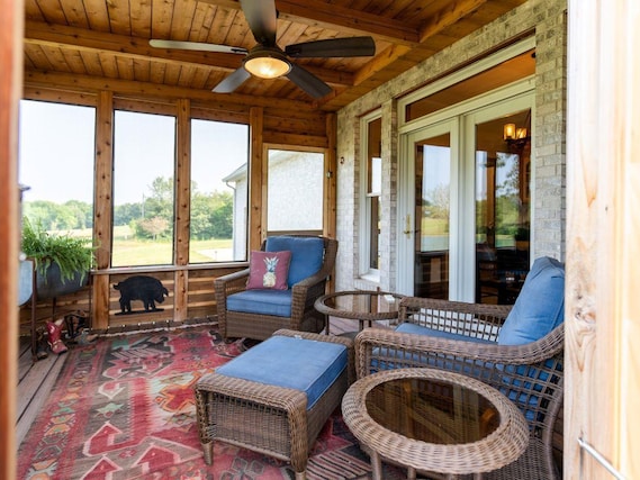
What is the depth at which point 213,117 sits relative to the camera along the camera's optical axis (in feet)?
15.3

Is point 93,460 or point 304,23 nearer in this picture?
point 93,460

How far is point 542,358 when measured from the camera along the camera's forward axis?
132 cm

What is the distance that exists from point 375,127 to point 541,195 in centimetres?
269

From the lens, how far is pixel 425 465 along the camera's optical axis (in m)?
0.99

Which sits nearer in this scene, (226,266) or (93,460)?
(93,460)

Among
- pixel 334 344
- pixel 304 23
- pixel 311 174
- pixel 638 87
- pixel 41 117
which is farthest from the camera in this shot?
pixel 311 174

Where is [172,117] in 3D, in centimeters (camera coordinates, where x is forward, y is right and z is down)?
(447, -181, -151)

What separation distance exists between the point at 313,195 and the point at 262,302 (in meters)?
2.45

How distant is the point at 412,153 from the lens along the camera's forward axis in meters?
4.13

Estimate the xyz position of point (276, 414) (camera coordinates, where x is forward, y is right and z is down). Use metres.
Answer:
(1.61, -0.19, 0.77)

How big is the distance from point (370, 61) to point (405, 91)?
0.49 m

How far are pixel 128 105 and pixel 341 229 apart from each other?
3.09m

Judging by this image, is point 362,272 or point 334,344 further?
point 362,272

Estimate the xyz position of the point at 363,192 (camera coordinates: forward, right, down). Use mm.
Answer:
(4923, 589, -637)

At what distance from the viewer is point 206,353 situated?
10.7ft

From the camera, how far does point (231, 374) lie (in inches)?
69.0

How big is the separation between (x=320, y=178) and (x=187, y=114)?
197 centimetres

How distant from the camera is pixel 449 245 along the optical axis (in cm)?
356

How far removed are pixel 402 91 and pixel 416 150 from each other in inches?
25.7

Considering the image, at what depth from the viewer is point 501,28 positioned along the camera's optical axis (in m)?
2.82

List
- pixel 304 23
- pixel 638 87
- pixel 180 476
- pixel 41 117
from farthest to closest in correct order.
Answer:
pixel 41 117 → pixel 304 23 → pixel 180 476 → pixel 638 87

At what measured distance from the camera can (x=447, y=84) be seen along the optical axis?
3498 mm
